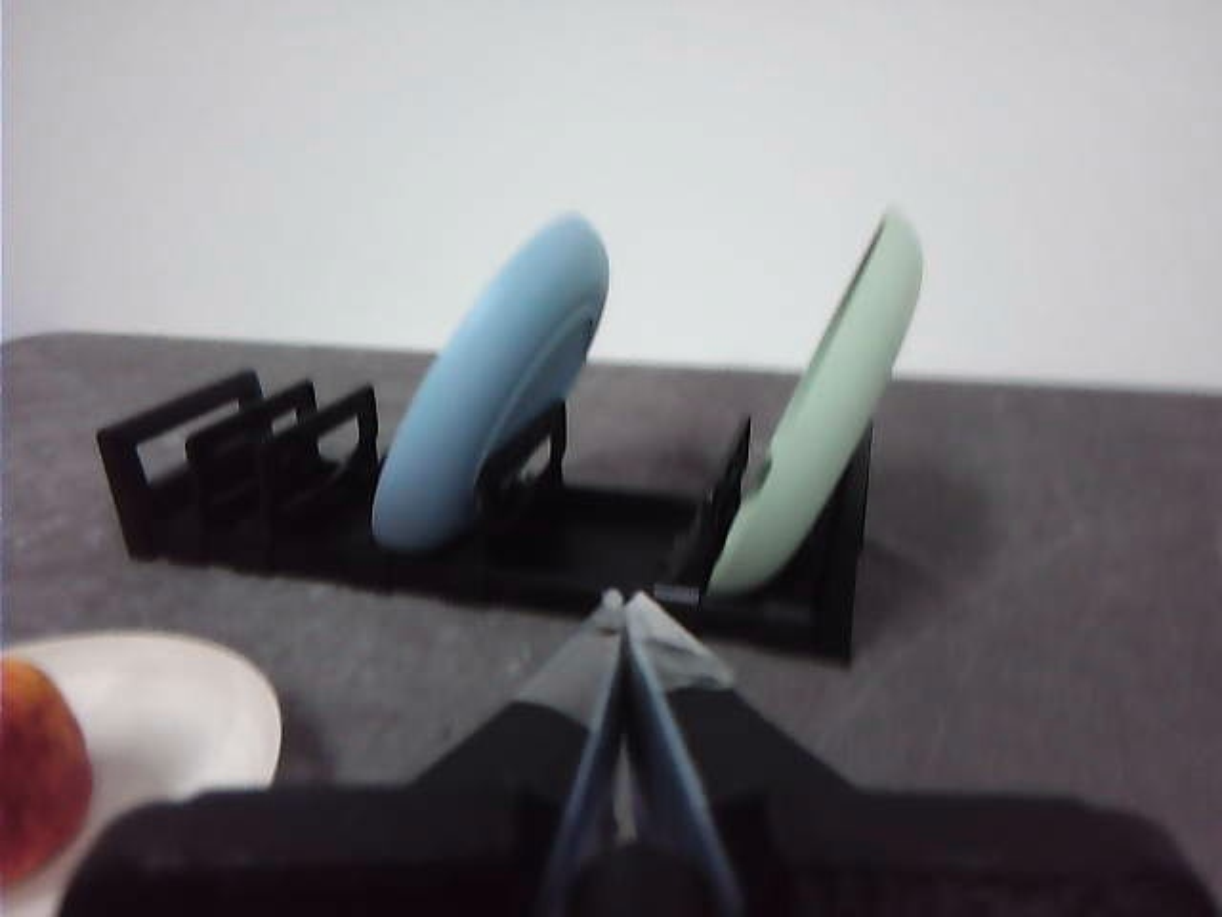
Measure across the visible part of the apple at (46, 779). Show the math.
Actual size ~ 6.2 cm
Opposite edges: (46, 673), (46, 864)
Size in the image = 864 - 673 = 191 px
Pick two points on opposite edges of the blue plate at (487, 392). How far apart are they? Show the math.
Actual size ~ 17.7 cm
Opposite edges: (382, 543), (600, 238)
Size in the image = sqrt((600 - 382)**2 + (543 - 238)**2) = 375 px
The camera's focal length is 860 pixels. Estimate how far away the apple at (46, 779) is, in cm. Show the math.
Depth = focal length * actual size / size in the image = 860 * 6.2 / 191 = 27.9 cm
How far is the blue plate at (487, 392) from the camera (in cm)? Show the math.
Depth = focal length * actual size / size in the image = 860 * 17.7 / 375 = 40.6 cm
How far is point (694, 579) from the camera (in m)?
0.42
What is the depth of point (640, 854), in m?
0.10
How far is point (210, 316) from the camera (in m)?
0.91
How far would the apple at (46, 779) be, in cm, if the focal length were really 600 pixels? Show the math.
Depth = focal length * actual size / size in the image = 600 * 6.2 / 191 = 19.5 cm
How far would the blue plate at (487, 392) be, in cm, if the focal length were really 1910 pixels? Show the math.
Depth = focal length * actual size / size in the image = 1910 * 17.7 / 375 = 90.2 cm
